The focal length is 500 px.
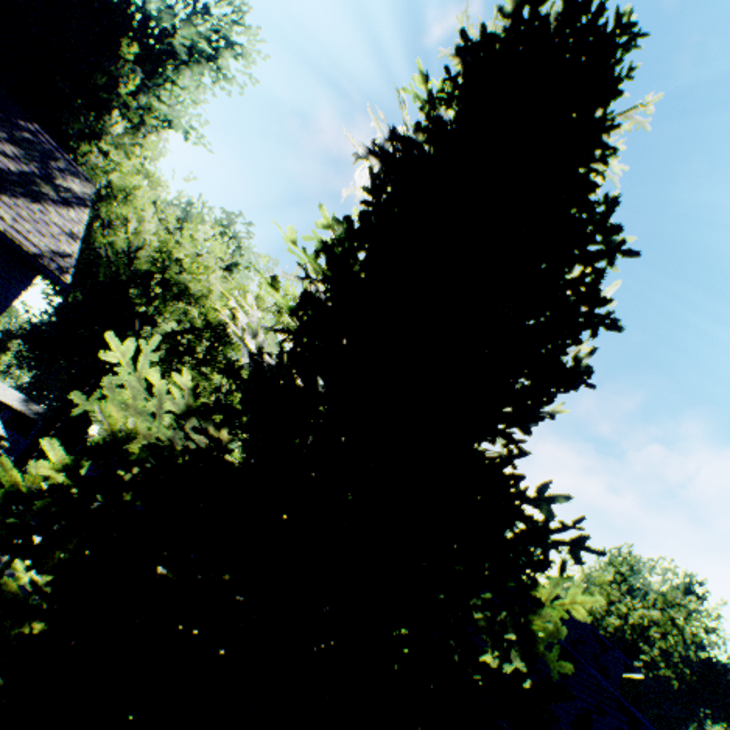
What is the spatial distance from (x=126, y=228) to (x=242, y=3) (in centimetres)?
1405

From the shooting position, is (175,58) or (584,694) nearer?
(584,694)

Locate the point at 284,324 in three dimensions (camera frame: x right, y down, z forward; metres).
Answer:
(-3.62, -1.79, 23.32)

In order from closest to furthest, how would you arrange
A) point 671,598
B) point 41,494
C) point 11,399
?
1. point 41,494
2. point 671,598
3. point 11,399

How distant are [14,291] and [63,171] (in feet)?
19.8

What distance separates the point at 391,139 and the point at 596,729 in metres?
25.1

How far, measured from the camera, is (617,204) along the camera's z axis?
6642mm

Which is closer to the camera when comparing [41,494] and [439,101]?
[41,494]

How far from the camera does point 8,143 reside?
14249mm

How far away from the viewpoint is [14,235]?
11895mm

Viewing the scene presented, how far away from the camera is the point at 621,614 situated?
55118mm

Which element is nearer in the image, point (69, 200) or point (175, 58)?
point (69, 200)

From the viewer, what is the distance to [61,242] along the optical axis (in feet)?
44.5

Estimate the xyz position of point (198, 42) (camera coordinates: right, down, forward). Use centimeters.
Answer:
(-831, -1625, 2673)

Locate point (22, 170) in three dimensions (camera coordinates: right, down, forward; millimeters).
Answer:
(-9015, -5105, 14049)

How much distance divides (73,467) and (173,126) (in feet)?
82.7

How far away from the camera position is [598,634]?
30116 mm

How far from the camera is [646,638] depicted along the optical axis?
53562 mm

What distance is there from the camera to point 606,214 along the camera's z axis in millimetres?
6701

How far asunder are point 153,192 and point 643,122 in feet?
55.2

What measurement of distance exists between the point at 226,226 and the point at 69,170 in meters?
34.1

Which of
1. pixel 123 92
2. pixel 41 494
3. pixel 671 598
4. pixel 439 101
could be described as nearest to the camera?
pixel 41 494

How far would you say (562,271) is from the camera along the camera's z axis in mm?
7078
